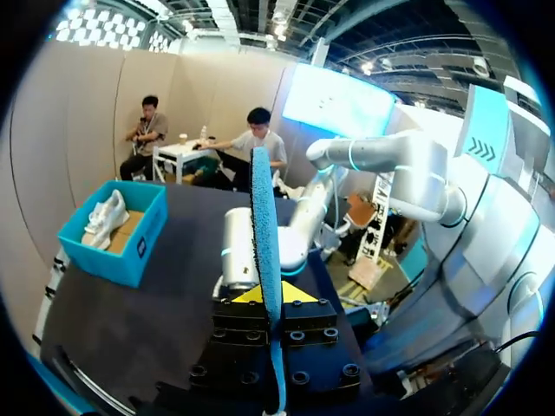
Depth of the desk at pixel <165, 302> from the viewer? 38.8 centimeters or so.
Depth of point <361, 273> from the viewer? 175.4 centimeters or so.
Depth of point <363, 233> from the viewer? 202.6 centimeters or so.
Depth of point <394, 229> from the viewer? 219.1 centimeters or so.
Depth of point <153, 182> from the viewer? 86.3 centimeters or so.
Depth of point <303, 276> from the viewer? 61.8 centimeters or so.
